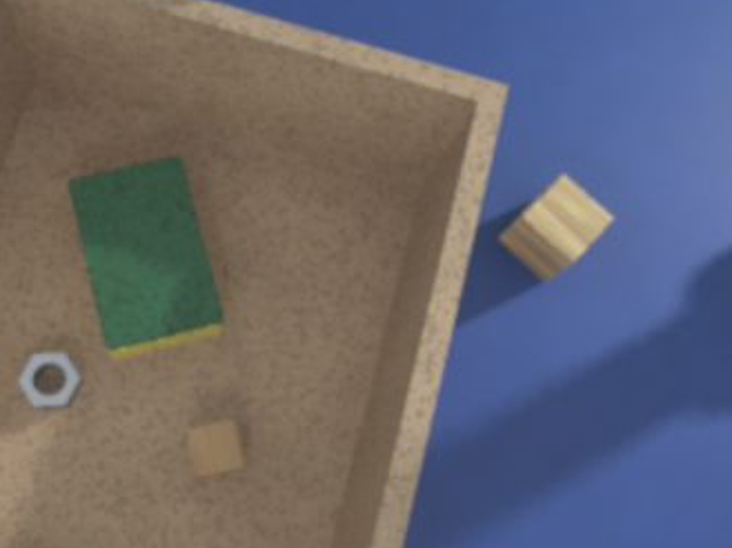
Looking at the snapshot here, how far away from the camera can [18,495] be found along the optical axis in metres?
0.436

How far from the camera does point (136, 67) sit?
1.566ft

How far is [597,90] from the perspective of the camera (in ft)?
1.969

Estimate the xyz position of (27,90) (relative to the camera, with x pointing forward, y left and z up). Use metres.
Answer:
(0.505, 0.226, 0.124)

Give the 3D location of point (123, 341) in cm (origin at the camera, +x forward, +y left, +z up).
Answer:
(44.3, 14.3, -4.0)

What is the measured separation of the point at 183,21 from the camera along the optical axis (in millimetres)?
423

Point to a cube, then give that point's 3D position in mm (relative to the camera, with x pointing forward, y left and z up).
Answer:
(555, 228), at (513, -115, 27)

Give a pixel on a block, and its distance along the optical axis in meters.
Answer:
(214,448), 0.441 meters

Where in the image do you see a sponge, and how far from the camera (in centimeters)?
(145,257), 46.0 centimeters

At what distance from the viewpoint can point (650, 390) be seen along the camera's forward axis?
53.9cm

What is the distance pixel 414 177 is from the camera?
53.3 centimetres

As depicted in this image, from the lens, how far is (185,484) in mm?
458

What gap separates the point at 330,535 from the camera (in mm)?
467
